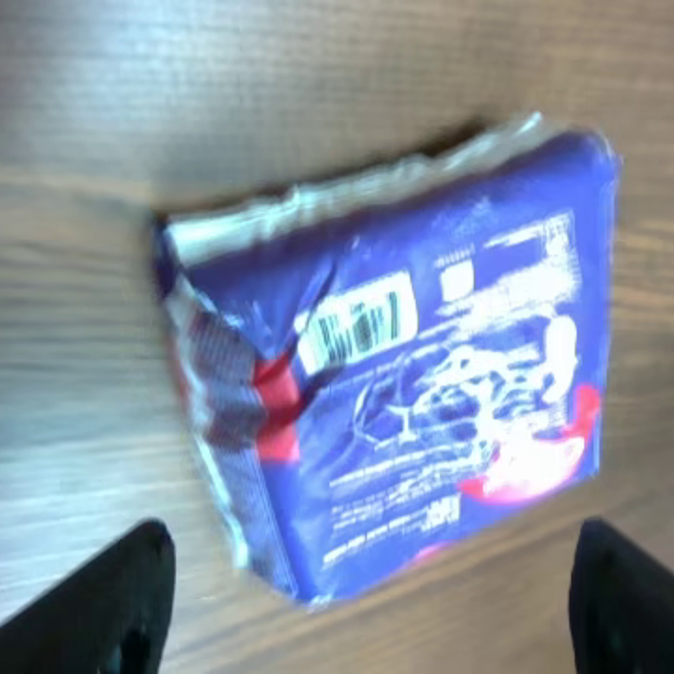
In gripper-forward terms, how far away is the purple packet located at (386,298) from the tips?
6.9 cm
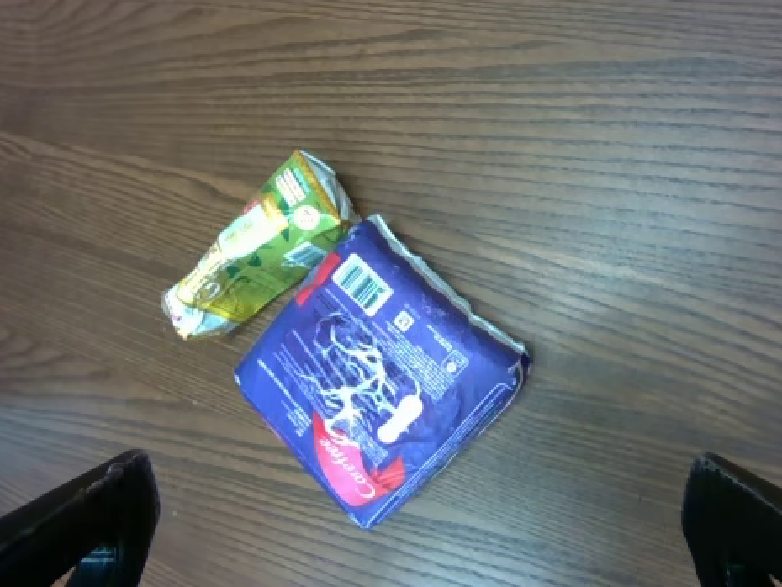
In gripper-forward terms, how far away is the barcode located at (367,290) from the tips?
19.0 cm
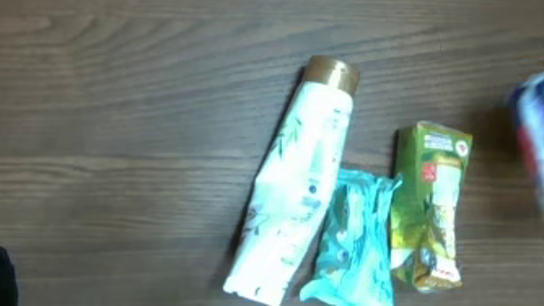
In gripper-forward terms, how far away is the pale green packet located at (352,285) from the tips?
24.2 cm
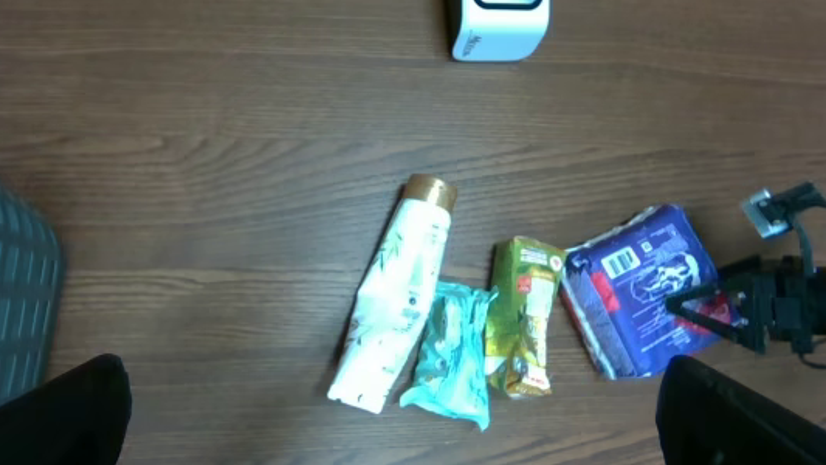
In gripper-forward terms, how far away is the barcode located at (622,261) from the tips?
31.3 cm
